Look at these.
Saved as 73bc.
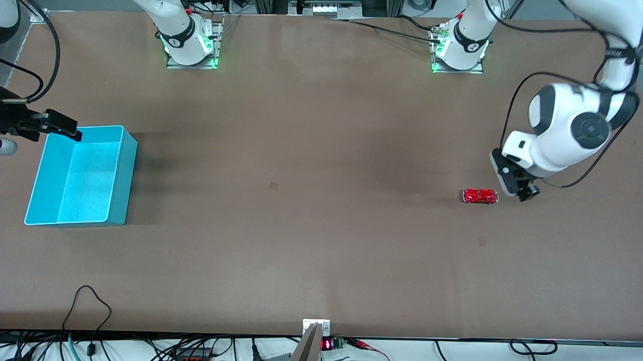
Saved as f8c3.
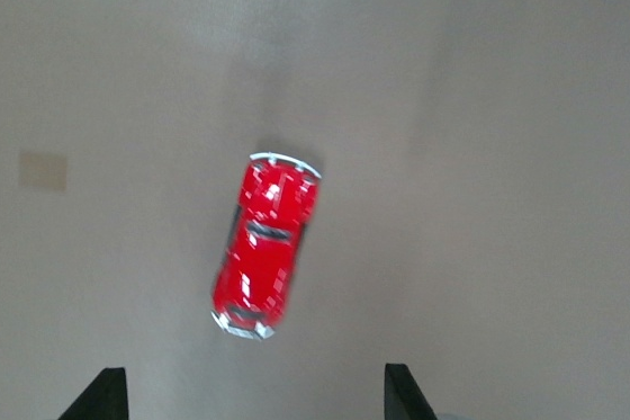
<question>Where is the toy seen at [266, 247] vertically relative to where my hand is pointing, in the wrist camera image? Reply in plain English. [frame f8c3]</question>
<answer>Measured in the wrist cam image, the toy seen at [266, 247]'s vertical distance from the end effector's aim line is 32 mm up.</answer>
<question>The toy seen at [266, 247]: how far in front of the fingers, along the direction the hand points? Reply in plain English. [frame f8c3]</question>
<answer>Along the gripper's pointing direction, the toy seen at [266, 247] lies ahead of the fingertips by 94 mm.</answer>
